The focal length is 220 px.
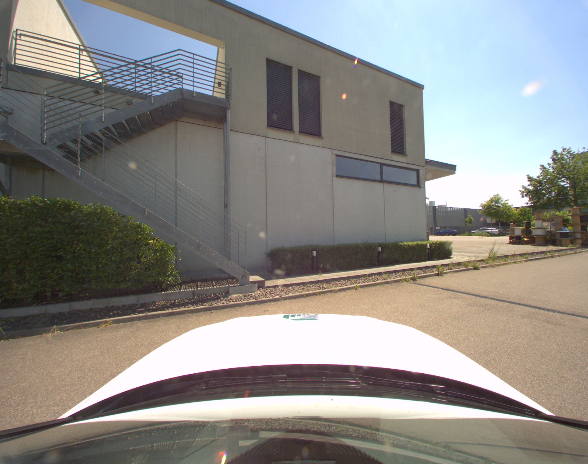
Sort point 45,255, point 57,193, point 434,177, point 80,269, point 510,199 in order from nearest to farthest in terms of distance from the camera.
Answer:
point 45,255 < point 80,269 < point 57,193 < point 434,177 < point 510,199

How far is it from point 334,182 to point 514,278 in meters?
6.65

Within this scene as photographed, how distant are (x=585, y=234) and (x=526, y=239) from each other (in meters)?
3.04

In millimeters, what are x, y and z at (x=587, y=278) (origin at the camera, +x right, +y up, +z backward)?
(8316, -1367, -6329)

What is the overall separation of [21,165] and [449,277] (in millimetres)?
12078

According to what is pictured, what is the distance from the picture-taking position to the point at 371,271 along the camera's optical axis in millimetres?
7196

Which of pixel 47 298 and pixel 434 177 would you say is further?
pixel 434 177

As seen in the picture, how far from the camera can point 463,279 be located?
671 cm

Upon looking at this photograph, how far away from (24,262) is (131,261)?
1544 millimetres

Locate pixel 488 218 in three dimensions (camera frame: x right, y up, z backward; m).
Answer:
(31.32, 1.96, -36.21)

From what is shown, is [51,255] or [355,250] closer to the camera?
[51,255]

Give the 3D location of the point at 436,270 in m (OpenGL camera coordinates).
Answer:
(4.94, -1.40, -7.87)

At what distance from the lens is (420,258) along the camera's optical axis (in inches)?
380

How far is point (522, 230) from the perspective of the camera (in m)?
20.5

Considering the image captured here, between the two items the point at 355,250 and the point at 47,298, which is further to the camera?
the point at 355,250

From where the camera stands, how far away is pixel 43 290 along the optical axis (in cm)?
388

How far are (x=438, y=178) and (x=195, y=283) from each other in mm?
15159

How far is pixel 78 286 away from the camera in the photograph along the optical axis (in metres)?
4.08

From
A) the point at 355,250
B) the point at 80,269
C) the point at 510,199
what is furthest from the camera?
the point at 510,199

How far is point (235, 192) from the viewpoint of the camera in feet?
24.7

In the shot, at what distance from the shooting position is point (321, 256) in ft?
24.6

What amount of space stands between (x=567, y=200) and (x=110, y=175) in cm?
3835

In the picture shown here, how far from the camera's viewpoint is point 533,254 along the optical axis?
1167cm
